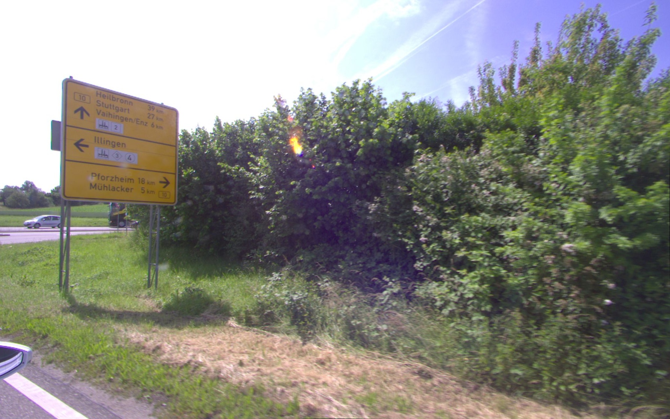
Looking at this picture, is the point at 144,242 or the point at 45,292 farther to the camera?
the point at 144,242

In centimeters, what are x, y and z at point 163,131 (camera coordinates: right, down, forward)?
(-447, -212, 894)

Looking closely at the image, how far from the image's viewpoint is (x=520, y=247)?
4.80 metres

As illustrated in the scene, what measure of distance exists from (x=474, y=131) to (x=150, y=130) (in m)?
7.83

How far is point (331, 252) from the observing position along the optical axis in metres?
8.15

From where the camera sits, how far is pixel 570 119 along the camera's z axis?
5.10 meters

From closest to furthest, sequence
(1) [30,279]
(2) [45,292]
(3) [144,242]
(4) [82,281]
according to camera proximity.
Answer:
(2) [45,292]
(1) [30,279]
(4) [82,281]
(3) [144,242]

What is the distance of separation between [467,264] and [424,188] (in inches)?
61.9

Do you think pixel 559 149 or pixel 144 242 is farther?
pixel 144 242

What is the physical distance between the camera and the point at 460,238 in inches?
223

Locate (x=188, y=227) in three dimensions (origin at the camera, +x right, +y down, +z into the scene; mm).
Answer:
(-4738, 346, 11081)

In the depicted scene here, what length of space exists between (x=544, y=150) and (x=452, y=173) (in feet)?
5.01

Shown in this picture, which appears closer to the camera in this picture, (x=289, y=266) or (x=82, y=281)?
(x=289, y=266)

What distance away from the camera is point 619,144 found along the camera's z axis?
17.8 ft

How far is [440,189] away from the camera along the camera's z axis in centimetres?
648

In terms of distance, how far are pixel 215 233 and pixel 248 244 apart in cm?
182

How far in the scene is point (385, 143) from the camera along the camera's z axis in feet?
26.8

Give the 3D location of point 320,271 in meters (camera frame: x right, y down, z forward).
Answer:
(-0.33, 1.16, 7.43)

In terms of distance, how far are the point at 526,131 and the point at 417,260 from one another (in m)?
3.22

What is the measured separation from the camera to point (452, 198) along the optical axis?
20.5 ft

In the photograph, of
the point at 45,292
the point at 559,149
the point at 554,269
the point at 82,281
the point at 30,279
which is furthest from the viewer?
the point at 82,281

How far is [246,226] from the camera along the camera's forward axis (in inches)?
416

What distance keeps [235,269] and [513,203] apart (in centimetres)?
769
